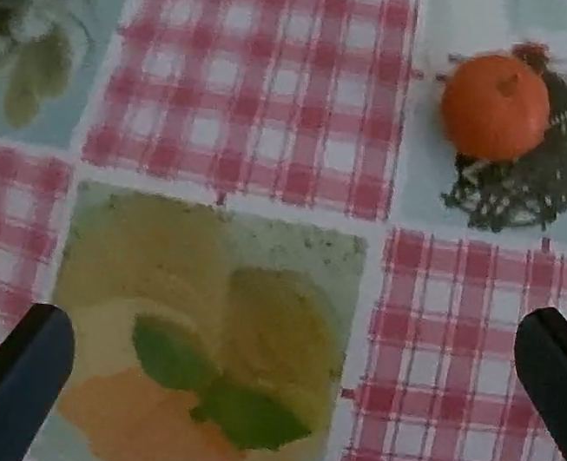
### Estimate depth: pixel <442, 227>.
roughly 19.0 cm

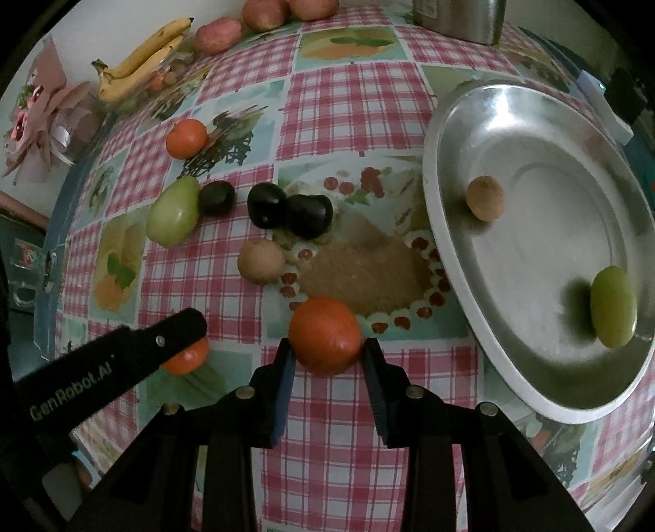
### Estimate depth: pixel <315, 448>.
roughly 11.9 cm

